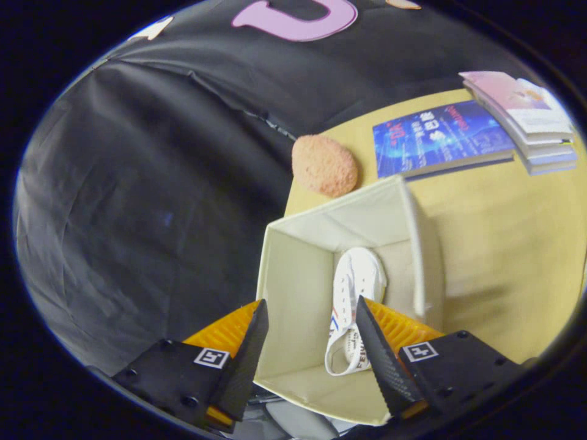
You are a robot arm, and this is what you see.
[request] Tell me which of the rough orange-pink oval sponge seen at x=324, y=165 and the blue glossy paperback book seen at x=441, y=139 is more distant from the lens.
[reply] The rough orange-pink oval sponge
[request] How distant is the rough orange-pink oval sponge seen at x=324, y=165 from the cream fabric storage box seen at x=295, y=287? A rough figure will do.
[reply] 274 millimeters
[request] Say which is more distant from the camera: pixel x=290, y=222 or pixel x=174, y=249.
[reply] Pixel x=174, y=249
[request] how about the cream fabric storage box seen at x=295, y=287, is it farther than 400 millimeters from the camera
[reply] No
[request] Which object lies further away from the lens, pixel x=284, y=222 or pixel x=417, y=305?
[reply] Pixel x=284, y=222
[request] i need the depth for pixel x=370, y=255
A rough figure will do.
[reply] 309 millimeters
